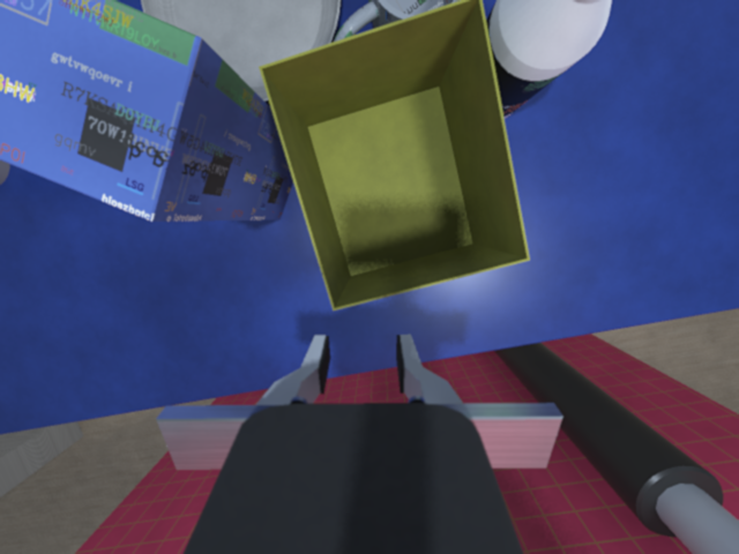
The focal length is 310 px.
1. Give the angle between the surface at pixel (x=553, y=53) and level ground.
59 deg
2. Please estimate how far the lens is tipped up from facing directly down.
11 deg
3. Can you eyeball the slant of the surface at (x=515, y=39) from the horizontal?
59 deg
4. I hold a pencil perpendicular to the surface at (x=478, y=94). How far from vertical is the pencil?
90 deg
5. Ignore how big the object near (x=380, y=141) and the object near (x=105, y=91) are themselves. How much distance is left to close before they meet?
4 mm
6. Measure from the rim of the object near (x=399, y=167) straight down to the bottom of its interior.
116 mm
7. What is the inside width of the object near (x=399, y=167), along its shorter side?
126 mm
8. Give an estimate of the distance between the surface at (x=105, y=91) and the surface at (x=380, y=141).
211 mm
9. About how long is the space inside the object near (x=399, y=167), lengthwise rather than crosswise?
147 mm
